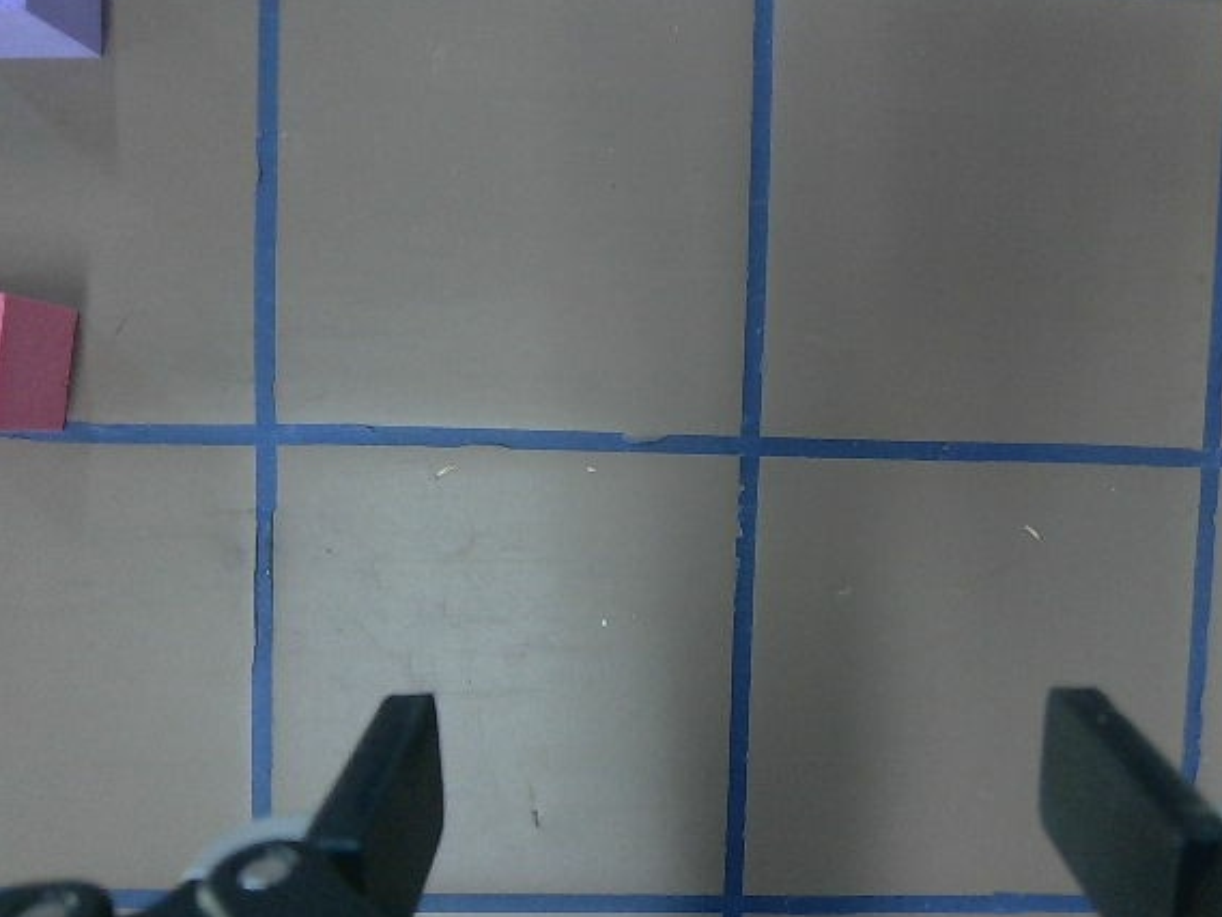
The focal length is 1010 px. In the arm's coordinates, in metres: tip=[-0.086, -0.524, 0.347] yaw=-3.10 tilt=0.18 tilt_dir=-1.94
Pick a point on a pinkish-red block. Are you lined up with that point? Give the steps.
Pinkish-red block: at (16, 339)
Where the gripper would land: (656, 522)
Offset right in the image: about -0.282 m
Offset up in the image: about 0.092 m
Image right, in the arm's axes = (cos(yaw), sin(yaw)) = (cos(-3.10), sin(-3.10)) = (-0.999, -0.042)
Image up, in the arm's axes = (-sin(yaw), cos(yaw)) = (0.042, -0.999)
Move = offset right * image right + offset up * image up = -0.282 * (-0.999, -0.042) + 0.092 * (0.042, -0.999) = (0.286, -0.080) m
New position = tip + move = (-0.086, -0.524) + (0.286, -0.080) = (0.200, -0.604) m
Distance to move = sqrt(0.286^2 + (-0.080)^2) = 0.297 m
Lined up (within 0.02 m)? 0.297 >= 0.02, so no
